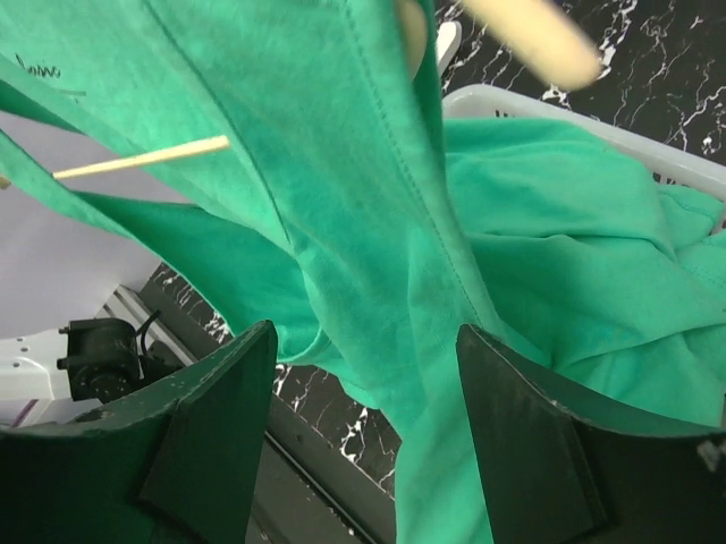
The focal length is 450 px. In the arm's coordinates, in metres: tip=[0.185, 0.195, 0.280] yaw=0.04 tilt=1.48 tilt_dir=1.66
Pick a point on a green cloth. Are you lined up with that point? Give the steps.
Green cloth: at (336, 227)
Where the gripper would land if lowered vertically: (535, 470)
Error right in the picture: about 0.002 m
Error up in the picture: about 0.030 m
Picture right, in the arm's axes = (cos(yaw), sin(yaw)) = (cos(0.04), sin(0.04)) = (0.999, 0.040)
Picture up, in the arm's axes = (-sin(yaw), cos(yaw)) = (-0.040, 0.999)
Move = error right * picture right + error up * picture up = 0.002 * (0.999, 0.040) + 0.030 * (-0.040, 0.999) = (0.001, 0.030) m
Target = tip + move = (0.185, 0.195) + (0.001, 0.030) = (0.186, 0.225) m
Length of the move = sqrt(0.001^2 + 0.030^2) = 0.030 m
Lined up (within 0.02 m)? 0.030 >= 0.02, so no
